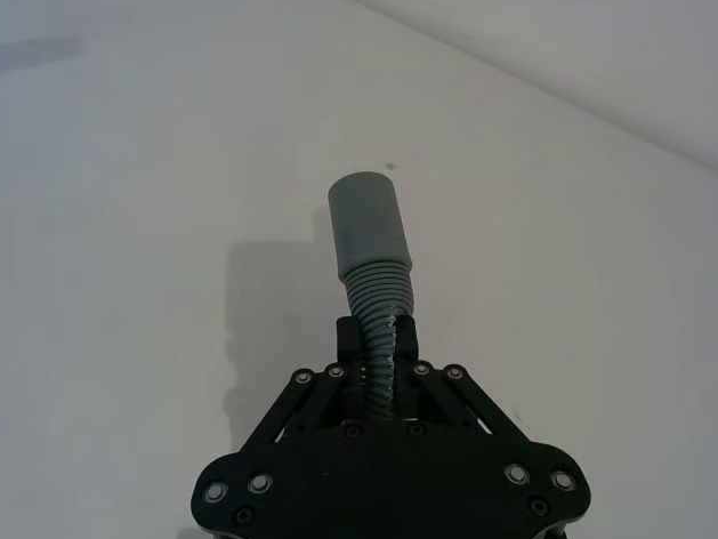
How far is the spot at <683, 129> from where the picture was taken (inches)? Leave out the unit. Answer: 17.6
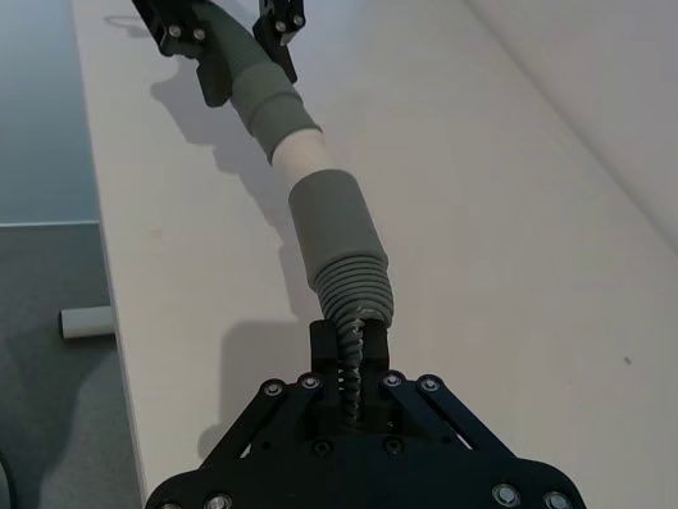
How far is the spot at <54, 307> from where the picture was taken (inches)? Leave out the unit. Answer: 51.2
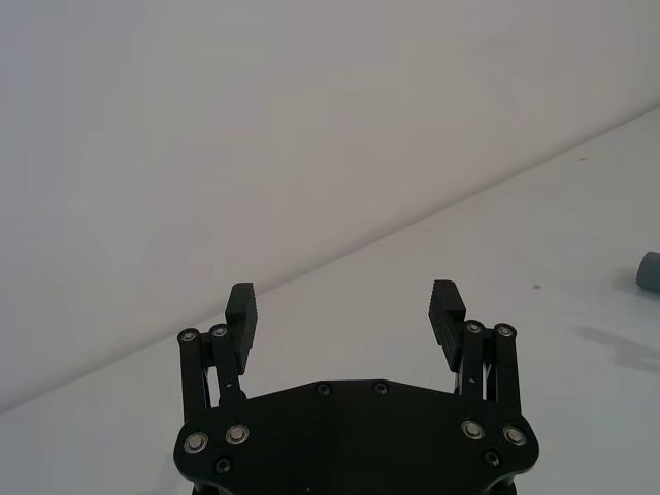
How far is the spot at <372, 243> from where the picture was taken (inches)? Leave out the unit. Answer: 16.3
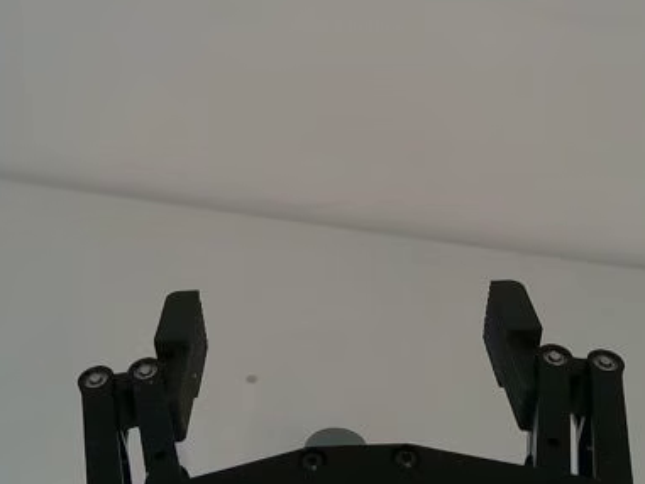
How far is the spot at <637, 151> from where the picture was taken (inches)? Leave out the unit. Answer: 20.5
